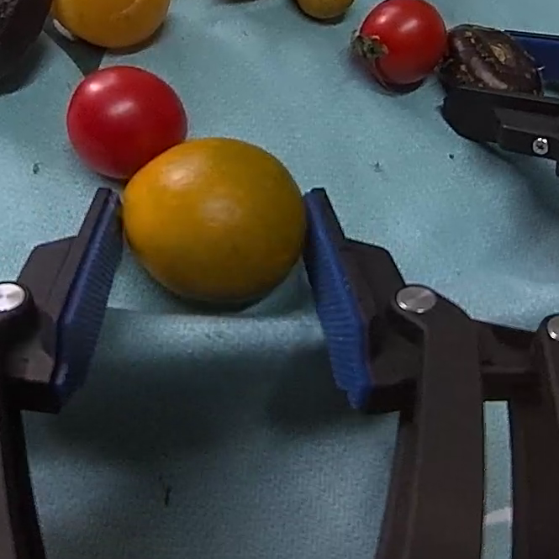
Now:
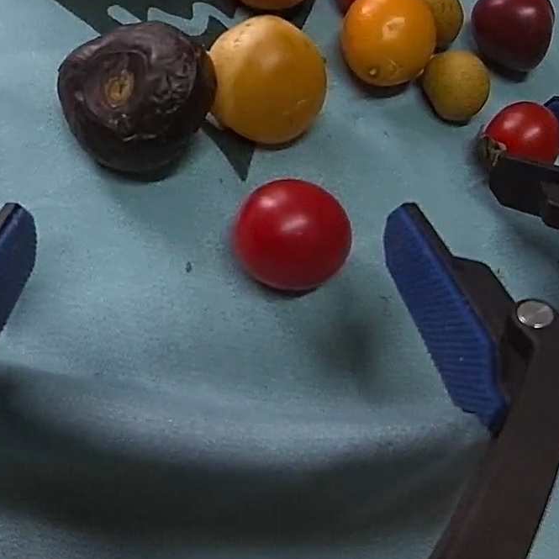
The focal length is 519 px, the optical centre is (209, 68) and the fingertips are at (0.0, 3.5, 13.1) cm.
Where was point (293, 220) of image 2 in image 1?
[121, 104]
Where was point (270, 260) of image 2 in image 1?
[99, 146]
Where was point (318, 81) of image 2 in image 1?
out of view
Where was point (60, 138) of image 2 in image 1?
out of view
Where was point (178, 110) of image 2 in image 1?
[11, 13]
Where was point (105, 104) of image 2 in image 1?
out of view
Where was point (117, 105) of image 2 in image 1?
out of view
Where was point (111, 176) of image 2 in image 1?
out of view
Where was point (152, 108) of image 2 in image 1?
out of view
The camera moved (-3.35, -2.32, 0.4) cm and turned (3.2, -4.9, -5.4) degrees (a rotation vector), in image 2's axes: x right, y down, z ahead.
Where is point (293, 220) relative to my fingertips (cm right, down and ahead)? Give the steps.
Same point in image 1: (121, 104)
Lens distortion: small
Without the rotation = (121, 104) rotated by (-3.2, 4.9, 5.4) degrees = (161, 126)
Disparity in x = 161 - 293 = -132 px
Pixels from centre = 161 - 209 = -48 px
Depth = (focal length · move right - pixels from centre · move ahead) / disparity = (519 · (-3.35) - (-48) · 0.4) / (-132) = (-1738.65 - (-19.2)) / (-132) = -1719.45 / (-132) = 13.0 cm
Right of the camera ≈ 2.2 cm
Down from the camera ≈ 4.0 cm
From the fingertips = (right, down, depth) - fingertips = (2.2, 4.0, 13.0) - (0.0, 3.5, 13.1) = (2.2, 0.5, -0.1) cm
Is that point where the fingertips would close? maybe
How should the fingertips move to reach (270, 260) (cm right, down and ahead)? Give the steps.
Same point in image 1: (99, 146)
Lens distortion: small
Without the rotation = (99, 146) rotated by (-3.2, 4.9, 5.4) degrees = (136, 166)
Disparity in x = 136 - 270 = -134 px
Pixels from centre = 136 - 209 = -73 px
Depth = (focal length · move right - pixels from centre · move ahead) / disparity = (519 · (-3.35) - (-73) · 0.4) / (-134) = (-1738.65 - (-29.2)) / (-134) = -1709.45 / (-134) = 12.8 cm
Right of the camera ≈ 1.6 cm
Down from the camera ≈ 5.0 cm
From the fingertips = (right, down, depth) - fingertips = (1.6, 5.0, 12.8) - (0.0, 3.5, 13.1) = (1.6, 1.5, -0.3) cm
Is that point where the fingertips would close? maybe
